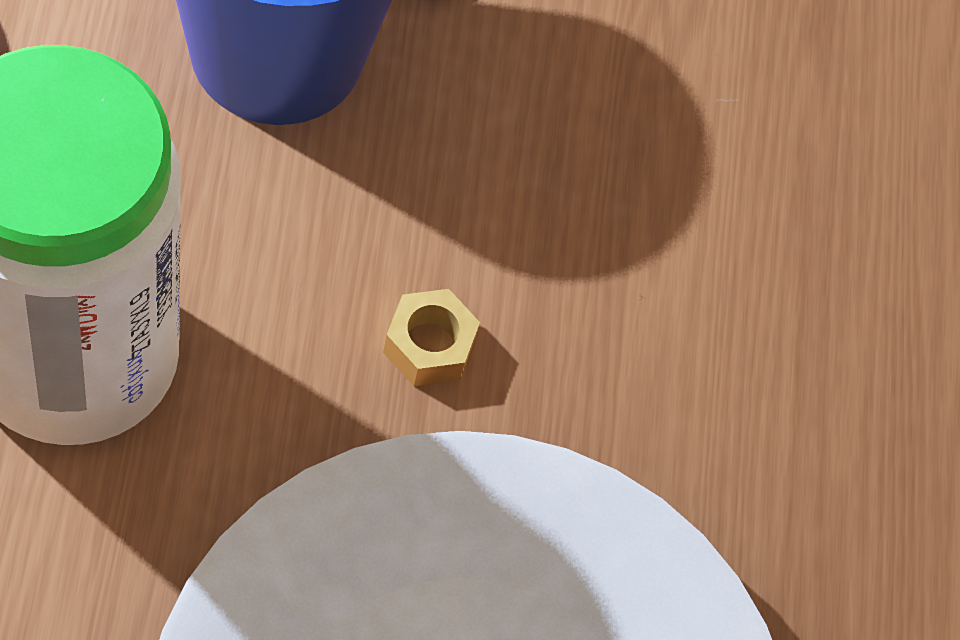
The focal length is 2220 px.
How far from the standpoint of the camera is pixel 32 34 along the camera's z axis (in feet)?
2.40

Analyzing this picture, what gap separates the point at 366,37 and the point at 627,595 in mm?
190

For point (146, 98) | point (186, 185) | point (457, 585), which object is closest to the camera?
point (146, 98)

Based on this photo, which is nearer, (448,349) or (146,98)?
(146,98)

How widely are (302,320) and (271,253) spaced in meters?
0.03

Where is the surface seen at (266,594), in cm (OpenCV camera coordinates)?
(-6.2, 8.0, 64.6)

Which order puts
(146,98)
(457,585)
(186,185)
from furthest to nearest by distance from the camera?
1. (186,185)
2. (457,585)
3. (146,98)

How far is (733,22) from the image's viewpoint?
2.527 ft

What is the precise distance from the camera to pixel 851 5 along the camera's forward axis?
780 mm

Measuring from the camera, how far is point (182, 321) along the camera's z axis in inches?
27.35

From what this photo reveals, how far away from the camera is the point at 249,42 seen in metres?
0.67

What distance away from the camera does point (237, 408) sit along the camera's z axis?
0.68 meters

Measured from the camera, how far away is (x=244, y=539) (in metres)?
0.64

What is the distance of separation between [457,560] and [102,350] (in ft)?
0.42

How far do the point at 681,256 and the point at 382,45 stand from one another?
0.12 m

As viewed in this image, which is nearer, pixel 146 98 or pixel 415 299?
pixel 146 98

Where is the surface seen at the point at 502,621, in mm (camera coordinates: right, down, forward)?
(7, 90, 661)

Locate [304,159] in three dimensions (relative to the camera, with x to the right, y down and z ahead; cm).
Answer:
(-5.7, -5.2, 72.5)

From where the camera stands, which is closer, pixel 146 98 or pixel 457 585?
pixel 146 98

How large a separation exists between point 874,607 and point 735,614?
0.177ft

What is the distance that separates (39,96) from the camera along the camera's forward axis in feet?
1.88

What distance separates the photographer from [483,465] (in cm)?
66.6

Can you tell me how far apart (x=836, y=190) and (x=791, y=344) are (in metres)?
0.06
